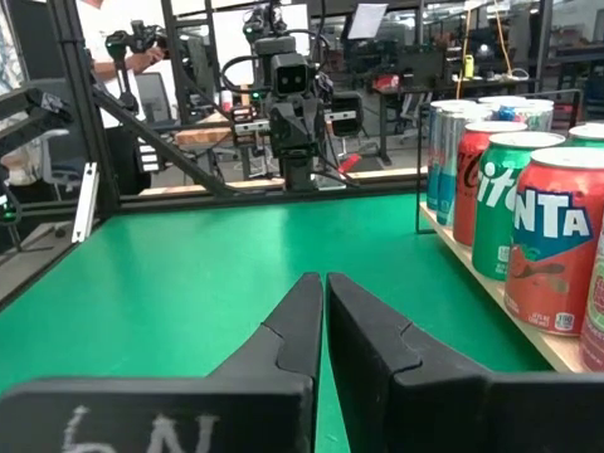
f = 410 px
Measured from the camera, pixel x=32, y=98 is 26.5 inches away.
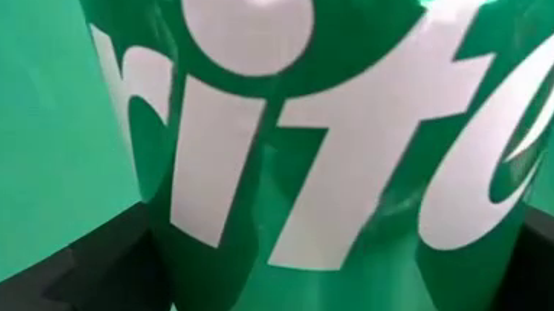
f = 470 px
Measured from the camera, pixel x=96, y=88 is 9.1 inches away.
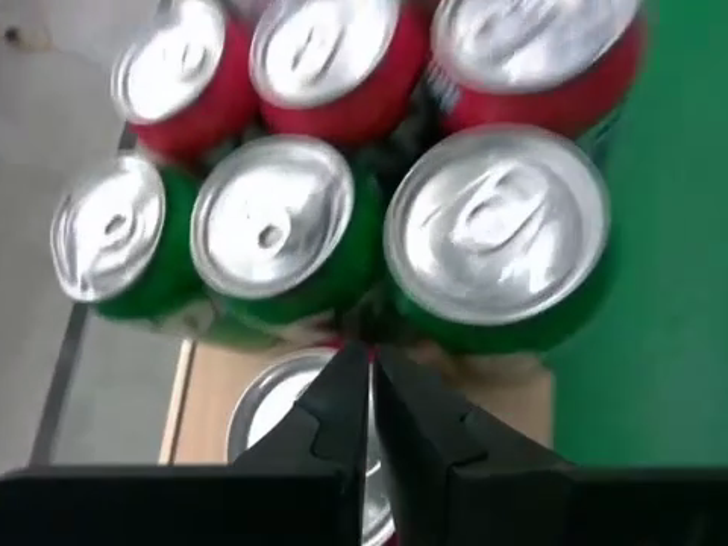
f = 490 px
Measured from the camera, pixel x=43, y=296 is 58.7 inches away.
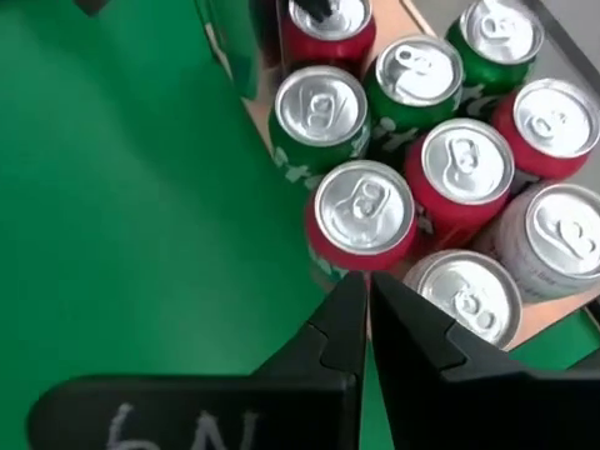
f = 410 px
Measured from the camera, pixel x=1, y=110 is 17.3 inches away.
